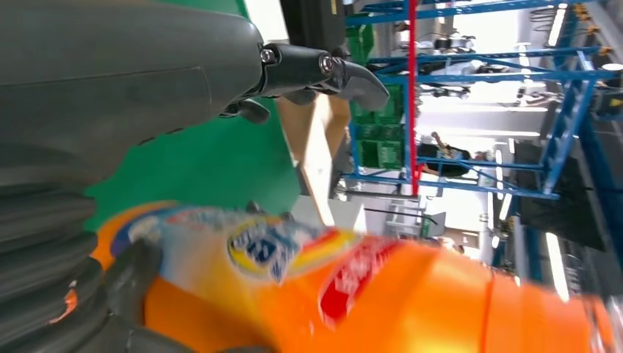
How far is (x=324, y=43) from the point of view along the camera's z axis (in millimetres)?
849

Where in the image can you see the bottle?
(382, 293)
